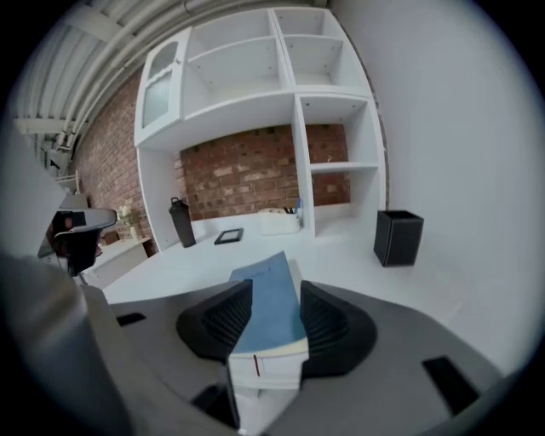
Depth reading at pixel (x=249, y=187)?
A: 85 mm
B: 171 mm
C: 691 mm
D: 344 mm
C
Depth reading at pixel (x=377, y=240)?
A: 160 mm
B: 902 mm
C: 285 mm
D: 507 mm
C
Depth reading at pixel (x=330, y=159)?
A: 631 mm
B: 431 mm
A
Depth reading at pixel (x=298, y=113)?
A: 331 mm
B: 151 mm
A
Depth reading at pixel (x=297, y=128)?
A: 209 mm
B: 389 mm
B
